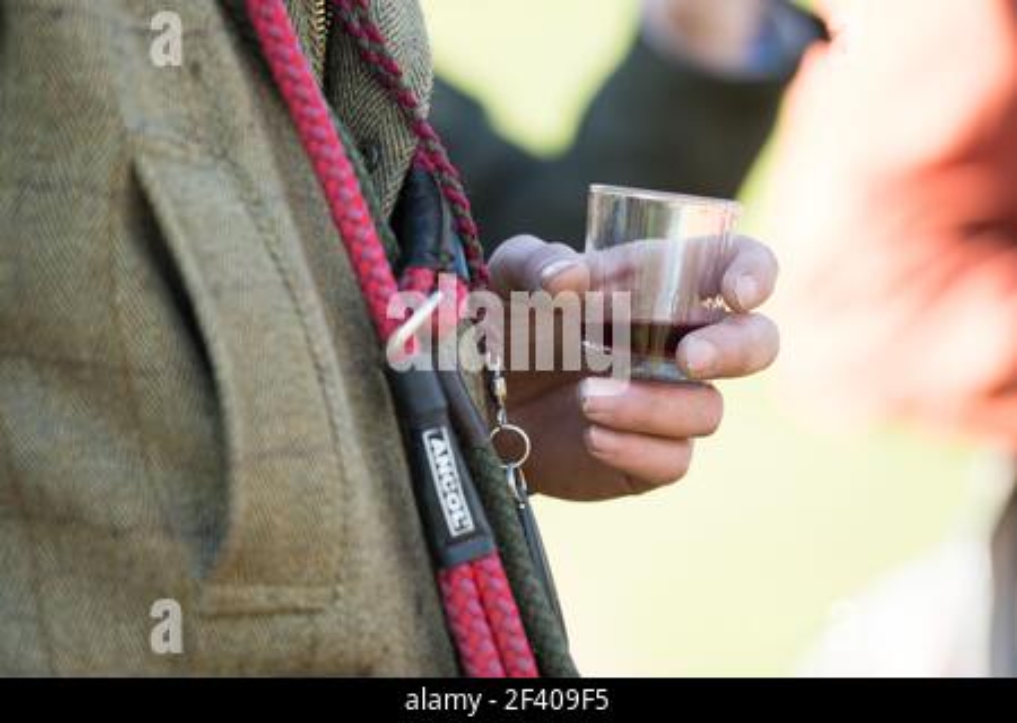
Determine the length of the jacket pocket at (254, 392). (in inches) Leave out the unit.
5.9
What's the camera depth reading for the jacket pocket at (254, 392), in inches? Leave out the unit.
30.7
